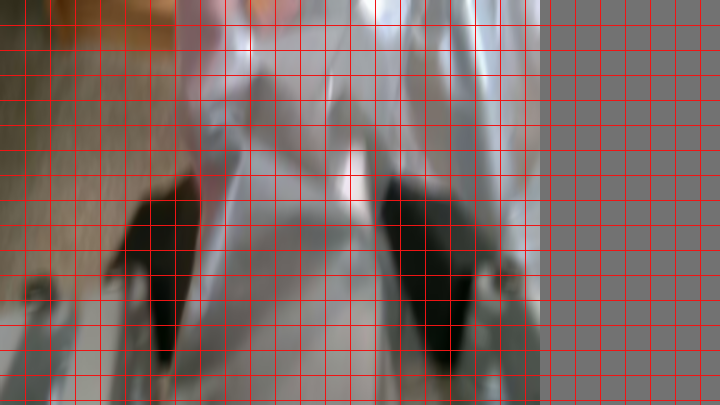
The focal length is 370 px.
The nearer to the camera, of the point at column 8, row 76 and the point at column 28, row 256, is the point at column 28, row 256.
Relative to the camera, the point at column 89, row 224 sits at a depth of thirty-seven centimetres.
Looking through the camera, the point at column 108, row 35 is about forty-two centimetres away.
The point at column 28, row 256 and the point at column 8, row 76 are seventeen centimetres apart.
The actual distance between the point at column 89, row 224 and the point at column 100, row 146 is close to seven centimetres.
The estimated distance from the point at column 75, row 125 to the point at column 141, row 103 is seven centimetres.
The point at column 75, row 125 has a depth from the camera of forty centimetres.
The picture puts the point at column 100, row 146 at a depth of forty centimetres.
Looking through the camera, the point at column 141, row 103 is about forty-two centimetres away.
